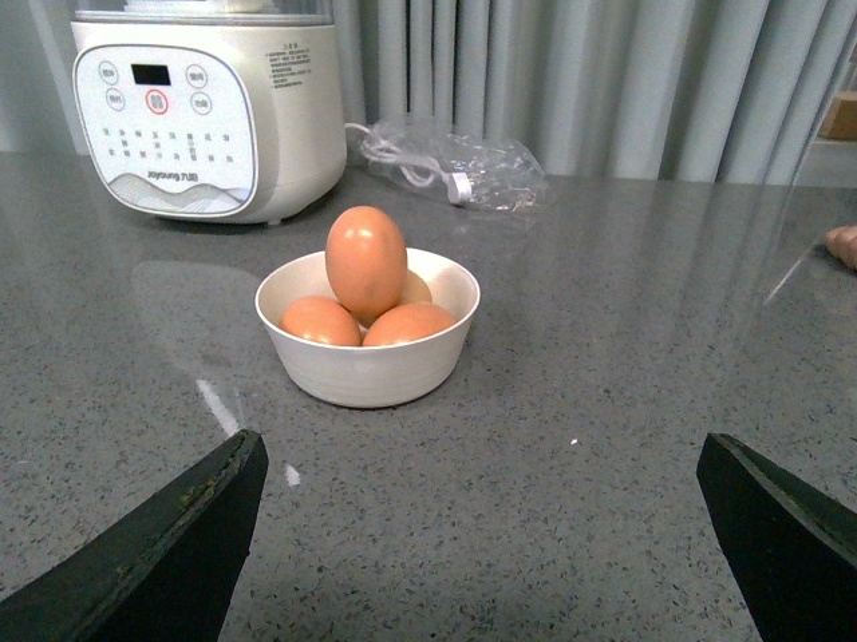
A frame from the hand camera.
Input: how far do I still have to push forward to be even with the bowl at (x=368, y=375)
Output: 13.0 cm
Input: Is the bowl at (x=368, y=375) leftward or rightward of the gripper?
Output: Left
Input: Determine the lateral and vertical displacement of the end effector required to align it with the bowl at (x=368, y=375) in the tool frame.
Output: 3.7 cm left; 7.5 cm down
